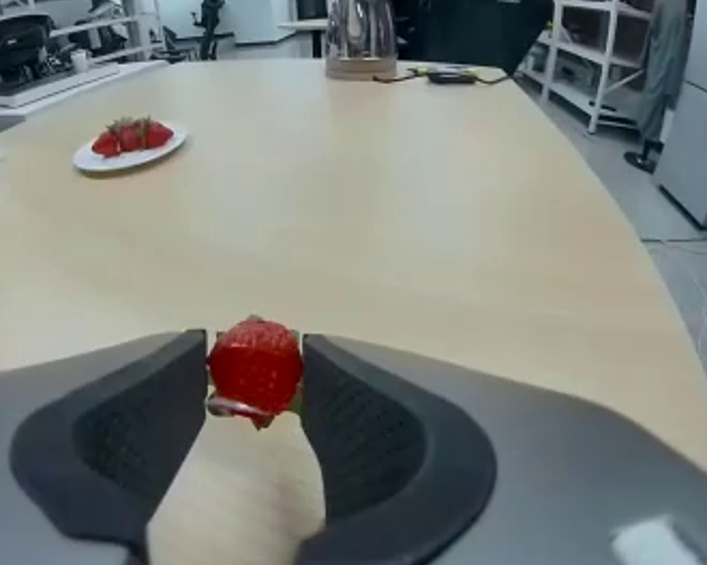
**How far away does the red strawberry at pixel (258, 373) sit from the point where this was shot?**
Somewhere near 10.8 cm.

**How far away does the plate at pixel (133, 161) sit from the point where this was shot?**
Somewhere near 28.5 cm.

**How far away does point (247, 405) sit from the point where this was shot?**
Somewhere near 10.9 cm.

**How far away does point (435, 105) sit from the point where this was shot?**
Somewhere near 45.9 cm.

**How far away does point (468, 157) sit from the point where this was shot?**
Somewhere near 34.2 cm.

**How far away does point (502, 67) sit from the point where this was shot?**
Somewhere near 112.7 cm.

